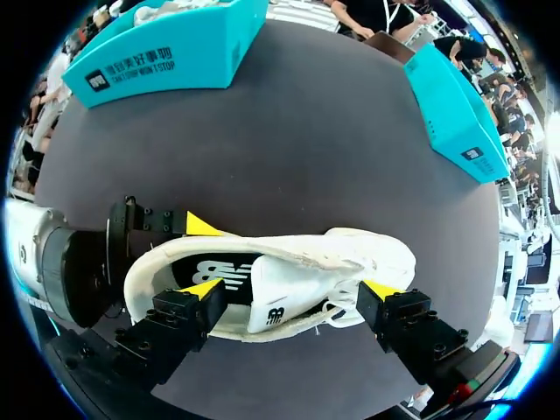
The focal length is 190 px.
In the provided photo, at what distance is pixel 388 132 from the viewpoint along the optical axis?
269 mm

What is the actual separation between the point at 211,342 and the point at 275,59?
0.446m

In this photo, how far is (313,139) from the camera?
0.765 ft

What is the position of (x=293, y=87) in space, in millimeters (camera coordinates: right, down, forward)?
(1, -201, 239)

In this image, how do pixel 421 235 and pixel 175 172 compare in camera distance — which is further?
pixel 421 235

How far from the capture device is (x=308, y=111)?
0.238m

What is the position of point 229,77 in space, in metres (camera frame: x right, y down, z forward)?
(-0.091, -0.200, 0.200)

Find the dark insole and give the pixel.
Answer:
[214,274]

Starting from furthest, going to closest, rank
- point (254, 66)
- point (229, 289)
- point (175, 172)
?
point (254, 66) → point (175, 172) → point (229, 289)

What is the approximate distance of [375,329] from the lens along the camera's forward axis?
0.246 feet

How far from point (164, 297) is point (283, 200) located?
0.166 metres

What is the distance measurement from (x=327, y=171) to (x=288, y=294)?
170 mm

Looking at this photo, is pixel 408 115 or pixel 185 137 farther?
pixel 408 115

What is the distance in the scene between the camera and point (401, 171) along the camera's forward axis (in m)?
0.264

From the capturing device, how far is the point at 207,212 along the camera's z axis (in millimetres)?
193

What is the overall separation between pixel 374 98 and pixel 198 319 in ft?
1.301

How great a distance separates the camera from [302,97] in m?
0.239

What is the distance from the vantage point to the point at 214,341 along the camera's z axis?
17.3 centimetres

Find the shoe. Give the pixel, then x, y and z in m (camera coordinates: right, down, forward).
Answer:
(289, 272), at (-0.002, 0.035, 0.110)
